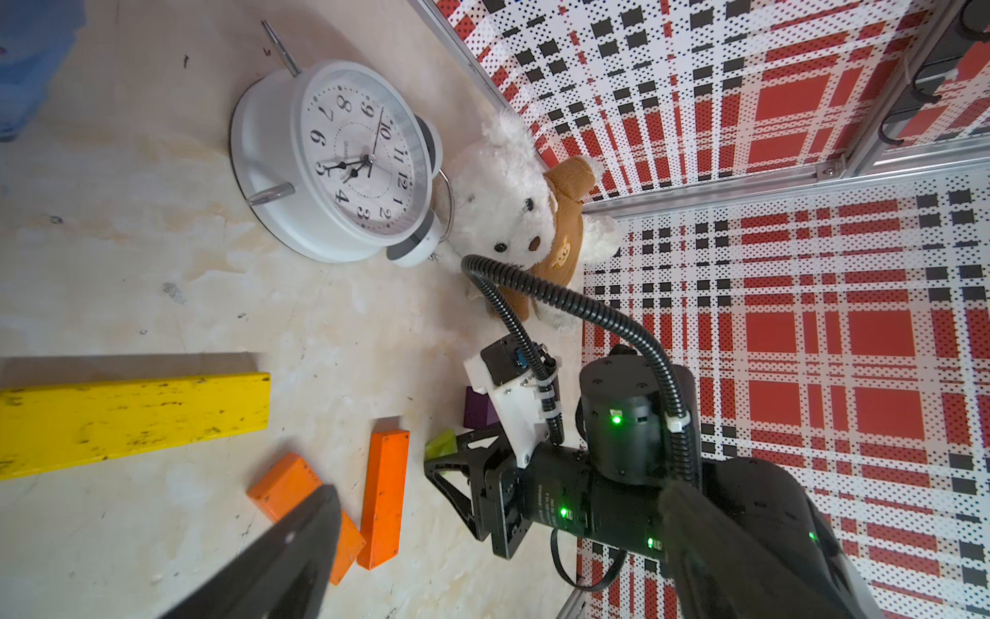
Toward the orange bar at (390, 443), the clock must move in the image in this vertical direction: down.
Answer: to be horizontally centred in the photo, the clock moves right.
